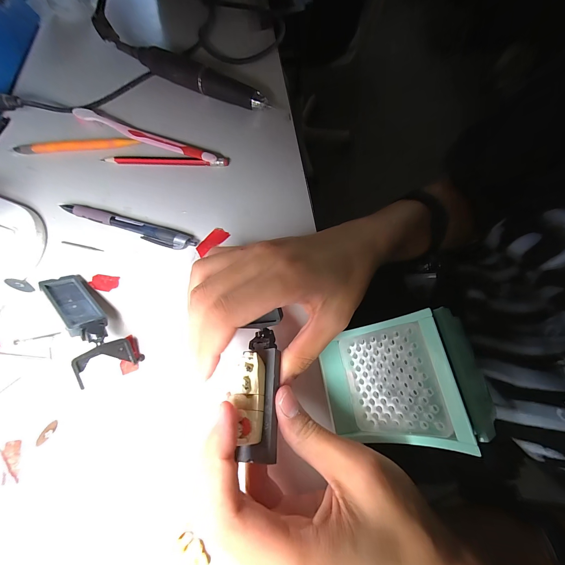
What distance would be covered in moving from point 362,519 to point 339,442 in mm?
32

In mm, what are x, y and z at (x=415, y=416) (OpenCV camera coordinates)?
(80, 81, 157)

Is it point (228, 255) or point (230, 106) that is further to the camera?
point (230, 106)

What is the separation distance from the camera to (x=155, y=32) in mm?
364

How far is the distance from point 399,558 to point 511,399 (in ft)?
0.74

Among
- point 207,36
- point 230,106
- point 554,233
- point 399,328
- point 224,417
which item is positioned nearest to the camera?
point 224,417

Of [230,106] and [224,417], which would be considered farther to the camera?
[230,106]

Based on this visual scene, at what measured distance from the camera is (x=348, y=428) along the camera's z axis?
187 millimetres

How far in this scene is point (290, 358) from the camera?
0.17 metres

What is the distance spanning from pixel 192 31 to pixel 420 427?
0.52m

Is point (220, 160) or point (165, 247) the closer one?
point (165, 247)

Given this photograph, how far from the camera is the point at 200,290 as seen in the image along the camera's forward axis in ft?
0.51

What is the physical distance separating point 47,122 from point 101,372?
291 mm

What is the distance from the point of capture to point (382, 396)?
174mm

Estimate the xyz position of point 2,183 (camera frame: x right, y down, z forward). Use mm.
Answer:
(-293, -103, 274)

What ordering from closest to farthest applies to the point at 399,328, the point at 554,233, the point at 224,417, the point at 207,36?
the point at 224,417
the point at 399,328
the point at 554,233
the point at 207,36

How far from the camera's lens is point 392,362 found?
17.1cm

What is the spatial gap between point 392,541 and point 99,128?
414 millimetres

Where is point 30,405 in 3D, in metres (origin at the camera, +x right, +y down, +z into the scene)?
(-0.198, 0.096, 0.205)

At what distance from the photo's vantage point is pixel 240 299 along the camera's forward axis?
0.463 feet

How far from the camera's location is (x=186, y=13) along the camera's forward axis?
0.34 m

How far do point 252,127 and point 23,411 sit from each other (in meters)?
0.33

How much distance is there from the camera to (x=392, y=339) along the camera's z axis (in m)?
0.17
